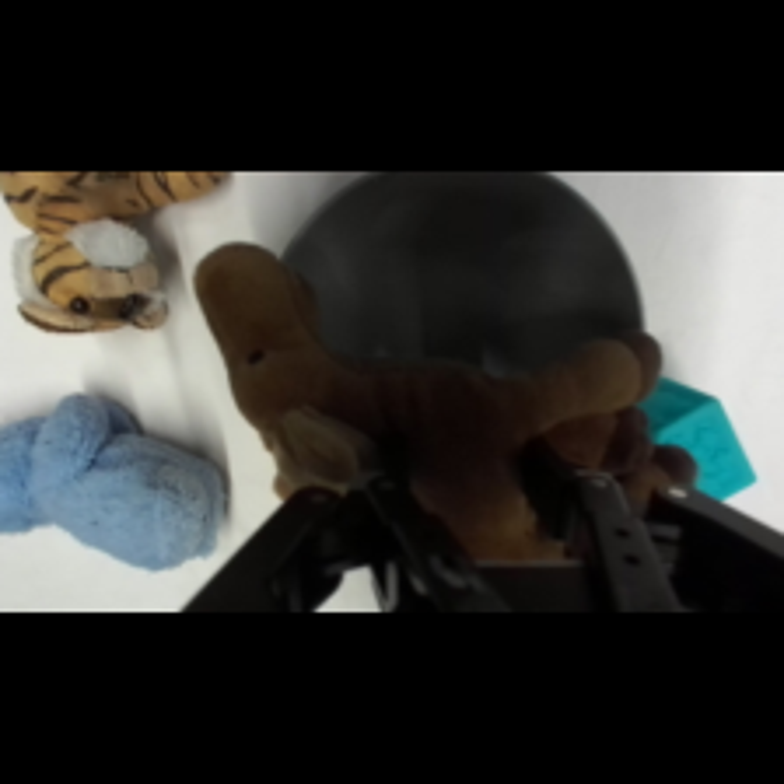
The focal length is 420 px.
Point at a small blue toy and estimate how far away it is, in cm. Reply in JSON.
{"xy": [89, 470], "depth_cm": 21.1}
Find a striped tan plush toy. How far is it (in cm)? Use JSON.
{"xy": [82, 267], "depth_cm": 18.7}
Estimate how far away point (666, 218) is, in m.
0.23
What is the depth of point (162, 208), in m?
0.23
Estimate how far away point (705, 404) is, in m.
0.21
